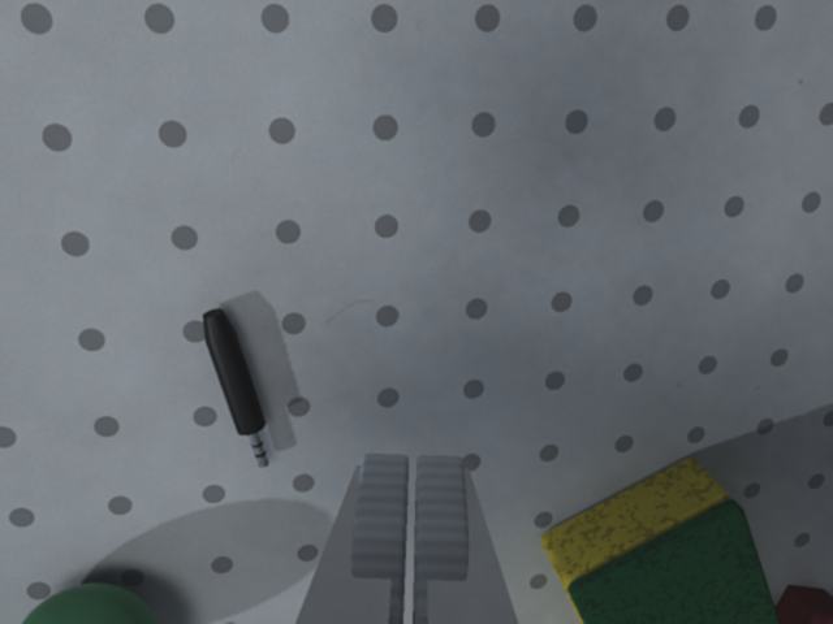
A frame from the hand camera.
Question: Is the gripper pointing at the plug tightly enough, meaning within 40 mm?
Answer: no

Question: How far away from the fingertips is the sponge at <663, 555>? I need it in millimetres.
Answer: I'd put it at 167 mm.

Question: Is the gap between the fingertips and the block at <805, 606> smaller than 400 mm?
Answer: yes

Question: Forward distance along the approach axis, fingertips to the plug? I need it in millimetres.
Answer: 99 mm.

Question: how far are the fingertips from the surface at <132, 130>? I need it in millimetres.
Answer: Something like 131 mm.

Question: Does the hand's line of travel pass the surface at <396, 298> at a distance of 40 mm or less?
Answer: yes

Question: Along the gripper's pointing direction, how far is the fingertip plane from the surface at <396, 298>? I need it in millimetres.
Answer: 119 mm from the fingertips.

